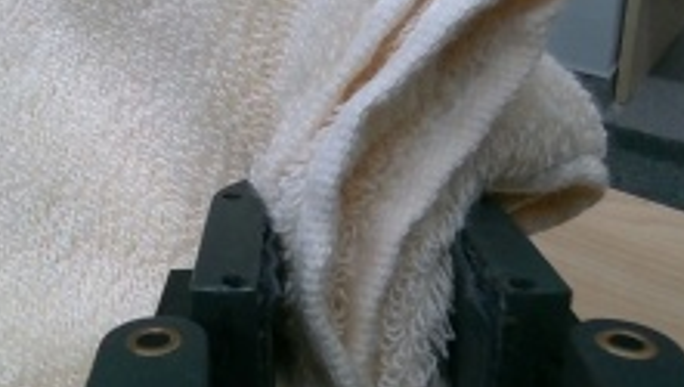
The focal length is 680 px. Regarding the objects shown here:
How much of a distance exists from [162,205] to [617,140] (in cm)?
150.5

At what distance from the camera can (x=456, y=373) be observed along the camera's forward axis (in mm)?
83

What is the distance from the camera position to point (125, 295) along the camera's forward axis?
92mm

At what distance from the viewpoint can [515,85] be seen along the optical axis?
8.0 cm

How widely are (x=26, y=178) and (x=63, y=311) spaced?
2.3 cm

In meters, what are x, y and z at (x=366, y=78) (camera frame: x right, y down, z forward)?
(0.003, -0.014, 0.081)

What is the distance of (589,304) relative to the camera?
1.348 feet

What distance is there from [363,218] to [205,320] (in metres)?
0.022

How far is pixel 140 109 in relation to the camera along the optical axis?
0.101 m

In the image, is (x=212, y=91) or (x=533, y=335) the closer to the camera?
(x=533, y=335)

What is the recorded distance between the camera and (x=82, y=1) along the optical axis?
112mm

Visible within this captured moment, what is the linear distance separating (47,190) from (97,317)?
2.2cm

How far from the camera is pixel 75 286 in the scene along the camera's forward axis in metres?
0.093

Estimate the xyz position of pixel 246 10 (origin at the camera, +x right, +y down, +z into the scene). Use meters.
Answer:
(-0.014, -0.026, 0.094)

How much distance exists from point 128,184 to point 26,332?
0.99 inches

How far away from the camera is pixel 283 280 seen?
0.083 meters

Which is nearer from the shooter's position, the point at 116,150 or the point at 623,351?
the point at 623,351

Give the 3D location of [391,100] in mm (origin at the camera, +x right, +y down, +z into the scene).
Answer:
(6, -11, 79)

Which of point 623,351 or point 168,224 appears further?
point 168,224

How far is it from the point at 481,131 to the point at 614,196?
0.431 metres

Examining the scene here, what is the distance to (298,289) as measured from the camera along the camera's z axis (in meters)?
0.081
